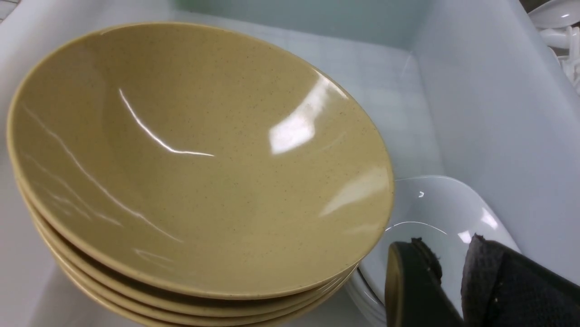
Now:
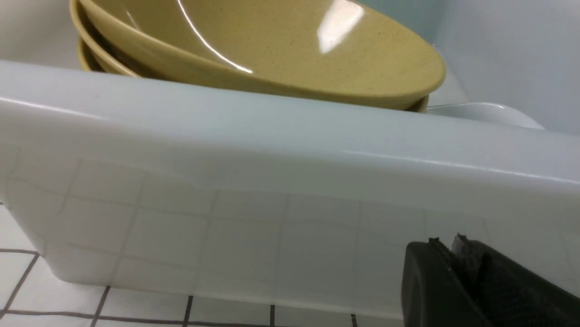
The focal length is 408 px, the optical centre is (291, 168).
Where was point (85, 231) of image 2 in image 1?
out of view
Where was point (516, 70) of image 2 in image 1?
[477, 126]
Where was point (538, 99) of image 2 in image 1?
[491, 166]
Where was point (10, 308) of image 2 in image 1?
out of view
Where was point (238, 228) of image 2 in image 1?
out of view
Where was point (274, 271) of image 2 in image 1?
out of view
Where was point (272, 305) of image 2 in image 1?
out of view
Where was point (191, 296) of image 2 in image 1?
out of view
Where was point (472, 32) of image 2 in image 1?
[444, 62]
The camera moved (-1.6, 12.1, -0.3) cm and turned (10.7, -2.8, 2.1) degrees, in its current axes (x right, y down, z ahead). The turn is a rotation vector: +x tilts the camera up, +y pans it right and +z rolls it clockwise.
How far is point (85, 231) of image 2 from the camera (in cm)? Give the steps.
Match in image 1: out of view, so can't triangulate
Depth by eye ~ 19.1 cm
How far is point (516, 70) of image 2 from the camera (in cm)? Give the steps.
Match in image 1: (477, 126)
Lens distortion: small
Corrected for the turn = (477, 126) rotated by (-10.7, 2.8, -2.1) degrees = (501, 195)
Parallax in y = 195 - 70 = 125 px
Pixels from centre = 195 - 168 = 27 px
Depth = (focal length * move down - pixels from centre * move ahead) / parallax = (408 * 12.1 - 27 * (-0.3)) / 125 = (4936.8 - (-8.1)) / 125 = 4944.9 / 125 = 39.6 cm
